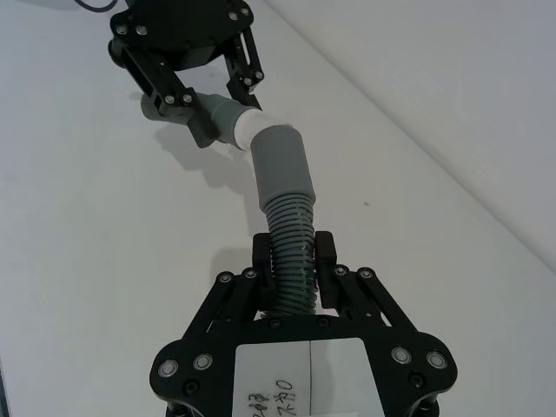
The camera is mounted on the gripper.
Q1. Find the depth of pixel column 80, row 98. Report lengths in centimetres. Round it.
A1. 35

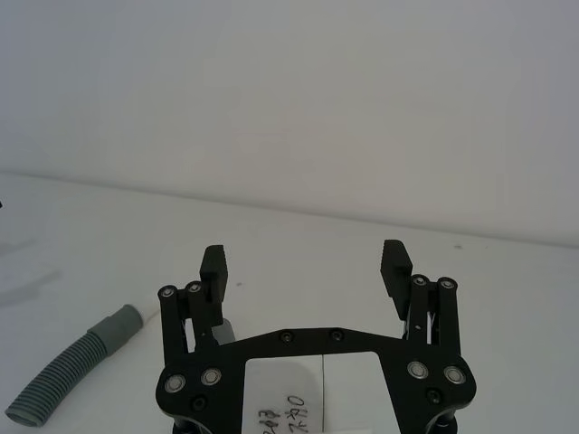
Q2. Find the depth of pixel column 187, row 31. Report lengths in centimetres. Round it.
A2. 39

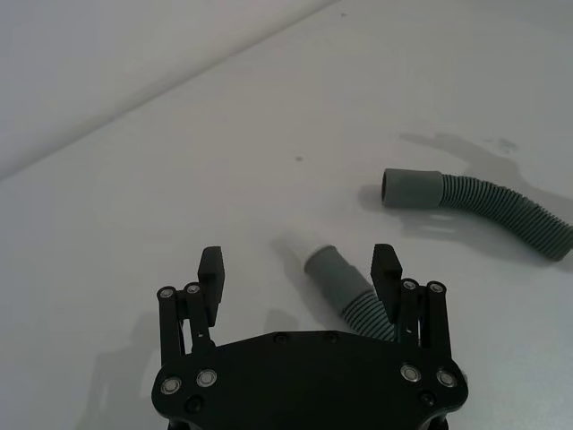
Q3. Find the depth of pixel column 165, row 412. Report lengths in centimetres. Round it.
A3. 9

